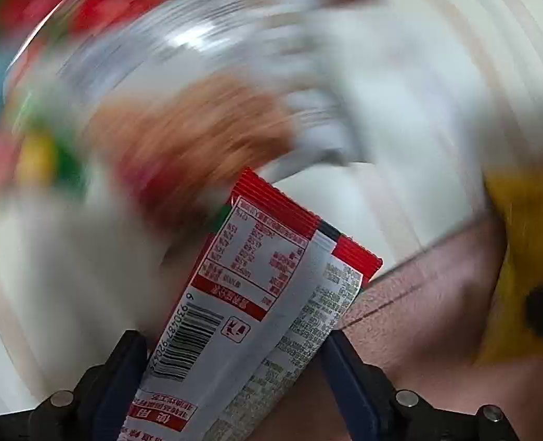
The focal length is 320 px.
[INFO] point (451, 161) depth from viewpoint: 13 cm
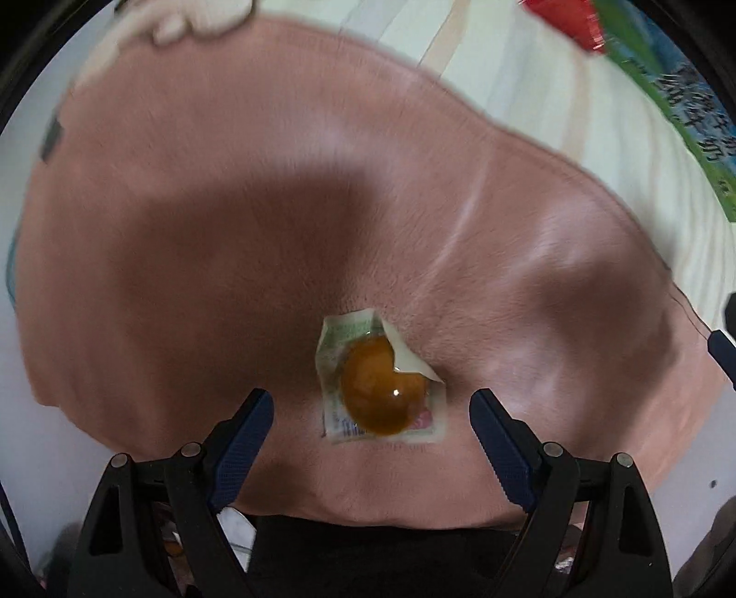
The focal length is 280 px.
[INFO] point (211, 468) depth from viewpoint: 6 cm
